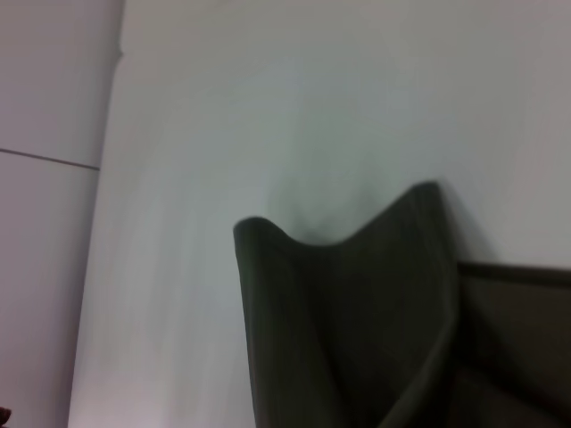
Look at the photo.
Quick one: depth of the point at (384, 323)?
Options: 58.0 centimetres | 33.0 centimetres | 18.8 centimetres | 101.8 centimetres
33.0 centimetres
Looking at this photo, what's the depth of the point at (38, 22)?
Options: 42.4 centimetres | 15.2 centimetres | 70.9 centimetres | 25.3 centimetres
70.9 centimetres
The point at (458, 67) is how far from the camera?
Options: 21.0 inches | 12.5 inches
12.5 inches
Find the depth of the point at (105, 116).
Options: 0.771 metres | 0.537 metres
0.771 metres
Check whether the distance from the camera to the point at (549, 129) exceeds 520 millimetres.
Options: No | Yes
No
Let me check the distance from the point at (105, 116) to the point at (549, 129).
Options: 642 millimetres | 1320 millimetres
642 millimetres
